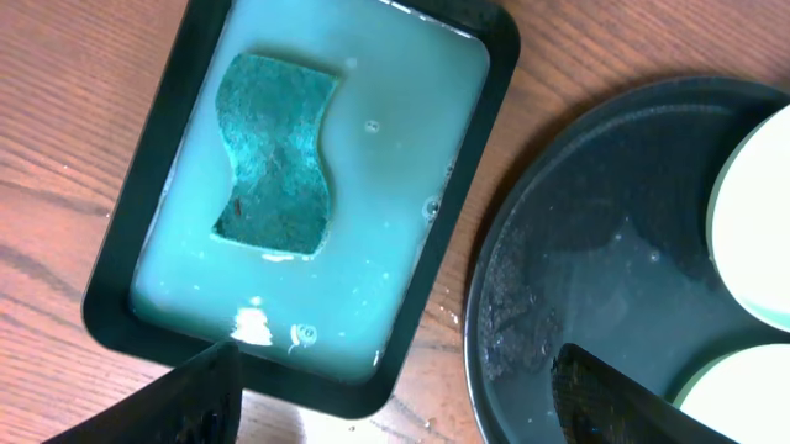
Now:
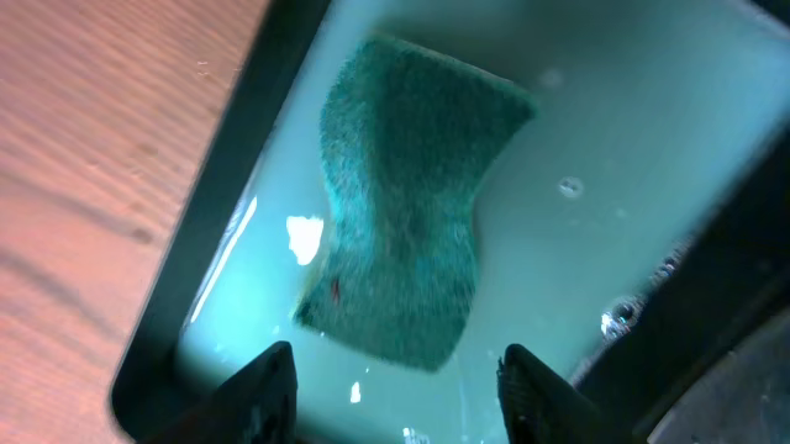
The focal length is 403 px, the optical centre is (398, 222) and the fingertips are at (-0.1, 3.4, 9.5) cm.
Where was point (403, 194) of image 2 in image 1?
[267, 135]
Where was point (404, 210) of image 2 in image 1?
[269, 144]
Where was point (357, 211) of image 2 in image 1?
[245, 156]
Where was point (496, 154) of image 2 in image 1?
[319, 108]
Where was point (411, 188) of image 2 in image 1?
[272, 131]
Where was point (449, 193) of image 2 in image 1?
[296, 134]
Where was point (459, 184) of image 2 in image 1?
[301, 128]
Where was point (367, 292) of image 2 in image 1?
[256, 203]
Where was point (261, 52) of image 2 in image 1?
[175, 71]
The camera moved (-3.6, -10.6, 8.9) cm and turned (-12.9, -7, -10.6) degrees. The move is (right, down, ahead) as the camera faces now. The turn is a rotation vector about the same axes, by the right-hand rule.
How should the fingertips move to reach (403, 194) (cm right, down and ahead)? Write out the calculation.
Same point in image 1: (267, 135)
Lens distortion: small
Corrected for the turn = (267, 135) rotated by (12.9, 7, 10.6) degrees = (339, 18)
Shift in y = 18 − 194 = -176 px
Pixels from centre = 18 − 222 = -204 px
Depth = (focal length × move down − pixels from centre × move ahead) ÷ shift = (403 × (-10.6) − (-204) × 8.9) ÷ (-176) = (-4271.8 − (-1815.6)) ÷ (-176) = -2456.2 ÷ (-176) = 14.0 cm
Right of the camera = (x − centre x) × depth ÷ focal length = (403 − 398) × 14.0 ÷ 403 = 0.2 cm
Down from the camera = (y − centre y) × depth ÷ focal length = (194 − 222) × 14.0 ÷ 403 = -1.0 cm
Offset = (right, down, depth) − fingertips = (0.2, -1.0, 14.0) − (-0.1, 3.4, 9.5) = (0.3, -4.4, 4.5) cm
Between the fingers? no
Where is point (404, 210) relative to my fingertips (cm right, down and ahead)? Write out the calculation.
Same point in image 1: (269, 144)
Lens distortion: small
Corrected for the turn = (269, 144) rotated by (12.9, 7, 10.6) degrees = (339, 28)
Shift in y = 28 − 210 = -182 px
Pixels from centre = 28 − 222 = -194 px
Depth = (focal length × move down − pixels from centre × move ahead) ÷ shift = (403 × (-10.6) − (-194) × 8.9) ÷ (-182) = (-4271.8 − (-1726.6)) ÷ (-182) = -2545.2 ÷ (-182) = 14.0 cm
Right of the camera = (x − centre x) × depth ÷ focal length = (404 − 398) × 14.0 ÷ 403 = 0.2 cm
Down from the camera = (y − centre y) × depth ÷ focal length = (210 − 222) × 14.0 ÷ 403 = -0.4 cm
Offset = (right, down, depth) − fingertips = (0.2, -0.4, 14.0) − (-0.1, 3.4, 9.5) = (0.3, -3.8, 4.5) cm
Between the fingers? no
